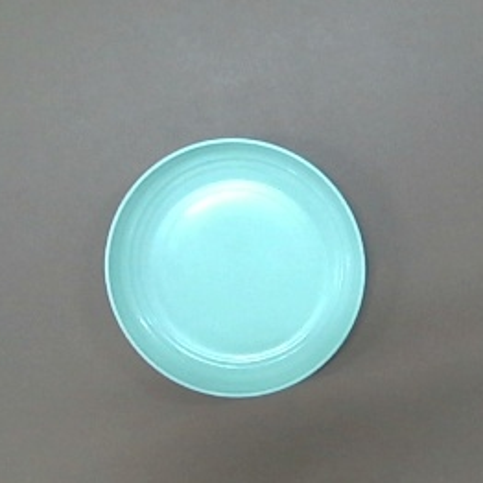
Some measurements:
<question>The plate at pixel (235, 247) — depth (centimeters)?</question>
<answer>55.7 cm, roughly.</answer>
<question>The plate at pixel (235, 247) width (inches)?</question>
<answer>That'd be about 7.7 in.</answer>
